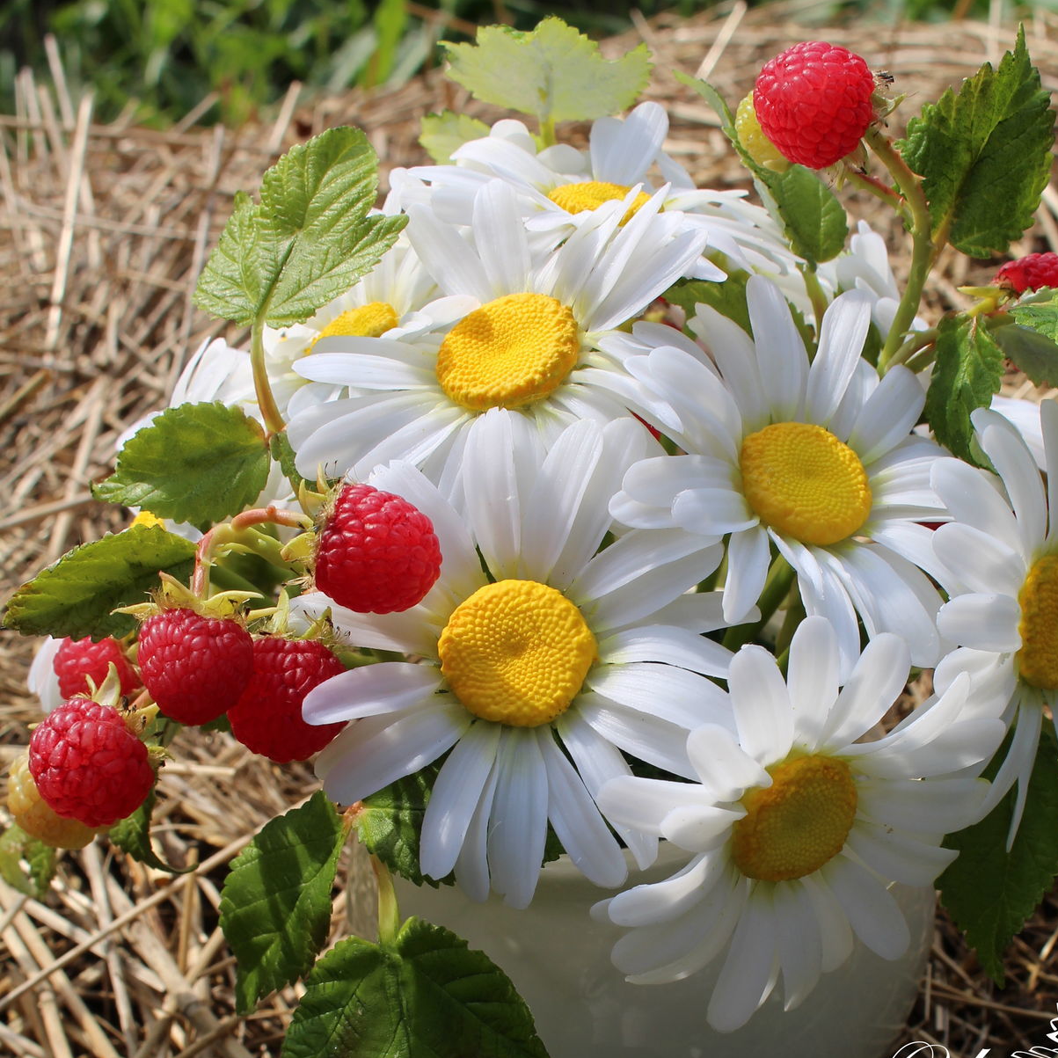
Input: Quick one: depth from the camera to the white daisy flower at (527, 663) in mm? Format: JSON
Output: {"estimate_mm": 347}
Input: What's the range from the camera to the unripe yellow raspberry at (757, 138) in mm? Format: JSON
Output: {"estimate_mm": 384}
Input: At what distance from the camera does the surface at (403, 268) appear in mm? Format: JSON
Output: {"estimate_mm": 402}
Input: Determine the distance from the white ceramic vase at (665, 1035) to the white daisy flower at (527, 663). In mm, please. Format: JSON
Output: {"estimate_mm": 86}
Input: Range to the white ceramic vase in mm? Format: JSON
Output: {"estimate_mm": 386}
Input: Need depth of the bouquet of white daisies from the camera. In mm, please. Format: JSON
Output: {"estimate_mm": 350}
